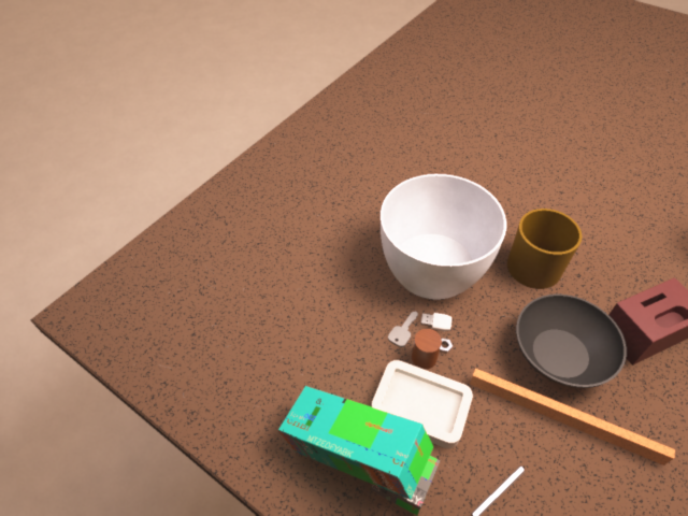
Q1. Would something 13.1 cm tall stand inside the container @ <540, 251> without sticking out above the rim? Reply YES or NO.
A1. NO

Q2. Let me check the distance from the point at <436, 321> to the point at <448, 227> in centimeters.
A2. 12.9

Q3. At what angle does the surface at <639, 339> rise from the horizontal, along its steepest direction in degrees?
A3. 90

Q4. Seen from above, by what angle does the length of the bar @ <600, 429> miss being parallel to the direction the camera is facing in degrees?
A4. 63

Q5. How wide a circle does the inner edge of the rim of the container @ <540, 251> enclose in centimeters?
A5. 5.9

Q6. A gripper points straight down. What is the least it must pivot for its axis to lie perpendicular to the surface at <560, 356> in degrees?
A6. 0

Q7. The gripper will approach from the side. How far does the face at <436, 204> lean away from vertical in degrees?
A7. 11

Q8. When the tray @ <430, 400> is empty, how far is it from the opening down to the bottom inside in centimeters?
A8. 0.8

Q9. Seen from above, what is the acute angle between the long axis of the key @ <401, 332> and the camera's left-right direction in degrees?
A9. 56

